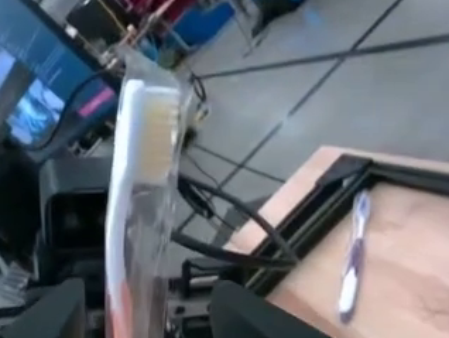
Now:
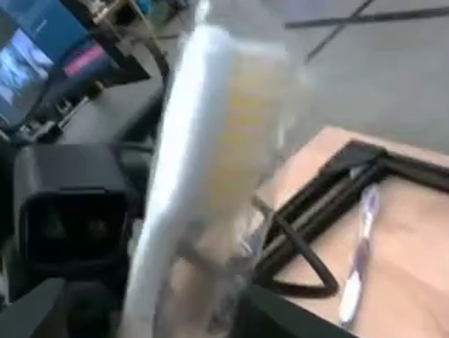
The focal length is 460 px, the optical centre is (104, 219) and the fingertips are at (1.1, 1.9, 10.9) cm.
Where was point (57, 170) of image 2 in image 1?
[71, 175]
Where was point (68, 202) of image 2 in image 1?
[81, 200]
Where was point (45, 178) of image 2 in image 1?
[62, 182]
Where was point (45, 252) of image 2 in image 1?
[66, 239]
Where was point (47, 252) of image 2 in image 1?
[67, 239]
